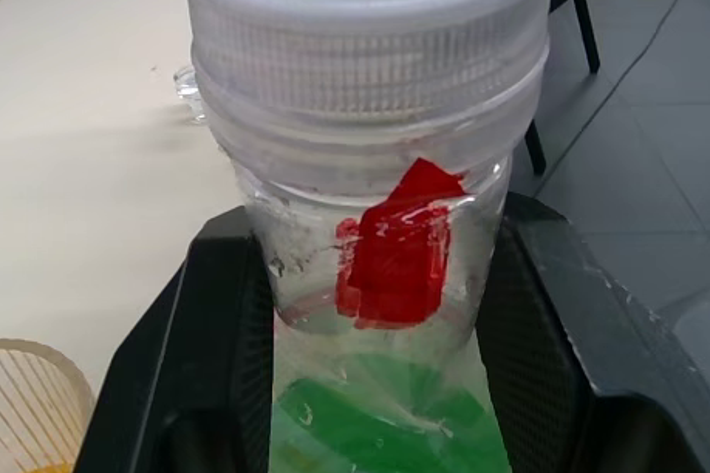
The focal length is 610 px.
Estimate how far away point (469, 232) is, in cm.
6.7
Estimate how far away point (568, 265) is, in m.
0.066
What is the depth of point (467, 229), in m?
0.067
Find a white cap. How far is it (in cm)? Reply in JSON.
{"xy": [368, 20], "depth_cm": 5.3}
